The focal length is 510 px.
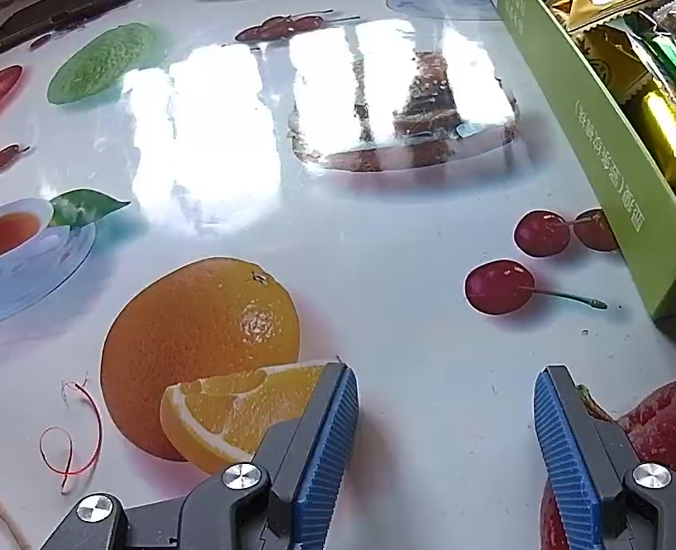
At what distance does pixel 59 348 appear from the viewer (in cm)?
15.1

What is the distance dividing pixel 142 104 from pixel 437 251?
169 mm

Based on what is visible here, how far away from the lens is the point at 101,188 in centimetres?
19.6

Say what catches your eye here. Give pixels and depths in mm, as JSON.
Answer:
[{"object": "worktop", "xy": [412, 227], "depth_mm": 161}, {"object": "dark phone", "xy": [69, 7], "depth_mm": 337}]

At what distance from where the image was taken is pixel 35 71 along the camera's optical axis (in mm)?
288

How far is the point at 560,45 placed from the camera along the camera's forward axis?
164 millimetres

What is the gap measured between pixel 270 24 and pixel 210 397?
216mm

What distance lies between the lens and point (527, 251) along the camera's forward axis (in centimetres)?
14.8

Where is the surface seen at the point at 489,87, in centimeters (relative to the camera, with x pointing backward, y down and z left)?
(-20.2, -8.1, -6.3)

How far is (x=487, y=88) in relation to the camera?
201 millimetres

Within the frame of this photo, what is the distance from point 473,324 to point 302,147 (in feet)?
0.319

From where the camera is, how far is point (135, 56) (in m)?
0.267

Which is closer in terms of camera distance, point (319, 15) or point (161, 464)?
point (161, 464)

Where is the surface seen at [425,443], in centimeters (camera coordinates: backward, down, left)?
(-12.0, 4.2, -2.0)

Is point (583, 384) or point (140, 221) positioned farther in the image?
point (140, 221)

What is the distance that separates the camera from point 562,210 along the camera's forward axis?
156mm

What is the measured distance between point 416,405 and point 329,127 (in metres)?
0.118

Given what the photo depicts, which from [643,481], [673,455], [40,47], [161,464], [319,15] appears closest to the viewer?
[643,481]
